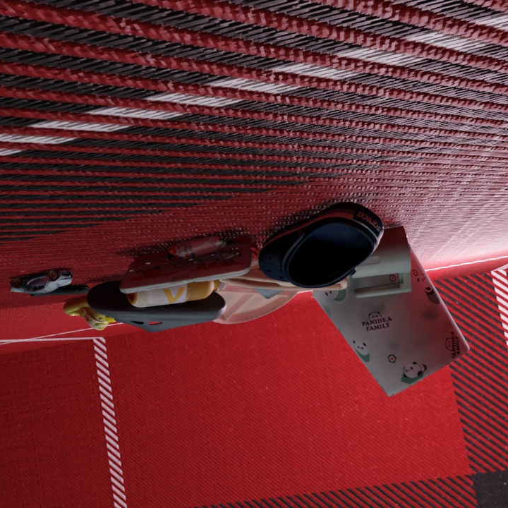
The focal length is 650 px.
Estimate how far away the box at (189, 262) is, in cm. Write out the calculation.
Opposite edges: (126, 271), (258, 251)
True span ~ 20.7 cm
Span in pixels = sqrt((258 - 126)**2 + (271 - 251)**2) = 134 px
Depth = focal length * true span / span in pixels = 650 * 20.7 / 134 = 100.4 cm
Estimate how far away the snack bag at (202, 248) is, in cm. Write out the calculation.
Opposite edges: (170, 254), (229, 241)
True span ~ 9.0 cm
Span in pixels = sqrt((229 - 170)**2 + (254 - 241)**2) = 60 px
Depth = focal length * true span / span in pixels = 650 * 9.0 / 60 = 97.5 cm
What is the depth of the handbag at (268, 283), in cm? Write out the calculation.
Opposite edges: (218, 280), (347, 284)
True span ~ 22.7 cm
Span in pixels = sqrt((347 - 218)**2 + (284 - 280)**2) = 129 px
Depth = focal length * true span / span in pixels = 650 * 22.7 / 129 = 114.4 cm
